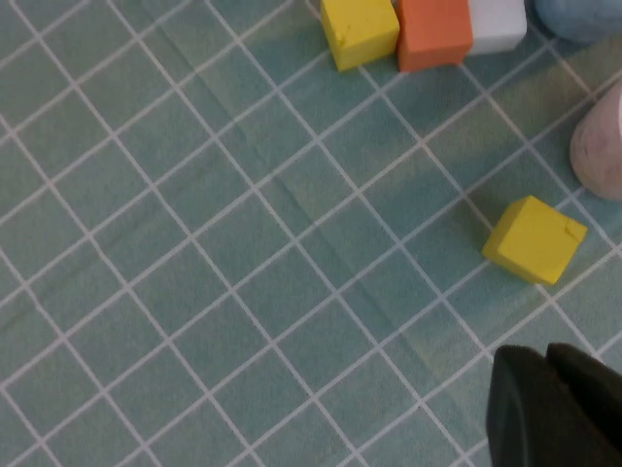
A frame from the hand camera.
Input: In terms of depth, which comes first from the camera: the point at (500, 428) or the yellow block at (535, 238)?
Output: the point at (500, 428)
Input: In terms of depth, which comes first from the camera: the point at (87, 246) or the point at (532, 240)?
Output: the point at (532, 240)
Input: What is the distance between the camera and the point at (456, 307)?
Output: 367 millimeters
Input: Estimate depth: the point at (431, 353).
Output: 364 millimeters
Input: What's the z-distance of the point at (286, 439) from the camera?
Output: 364 millimeters
